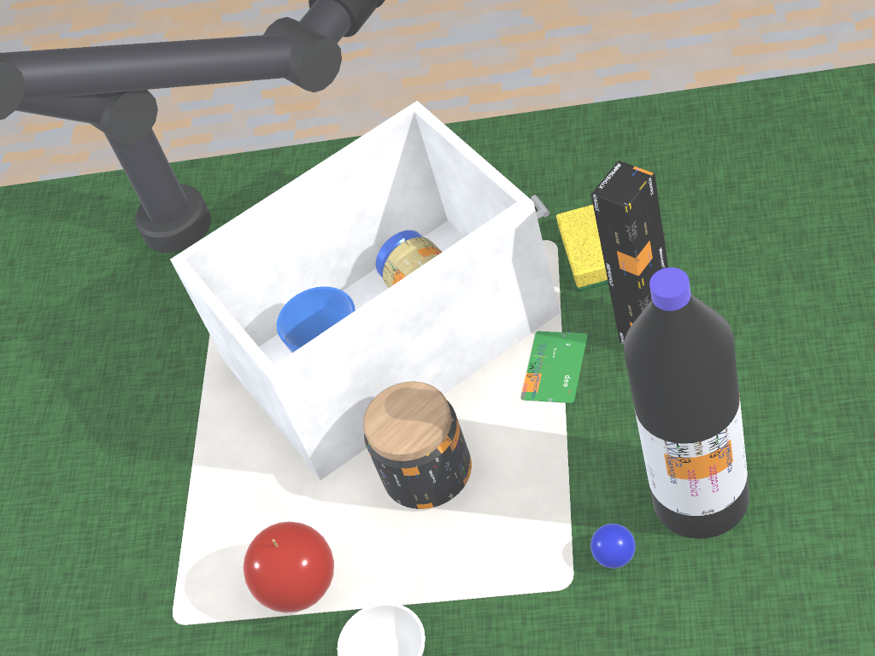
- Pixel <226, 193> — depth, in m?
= 1.78
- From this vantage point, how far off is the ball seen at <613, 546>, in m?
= 1.34
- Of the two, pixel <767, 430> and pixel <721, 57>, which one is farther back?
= pixel <721, 57>
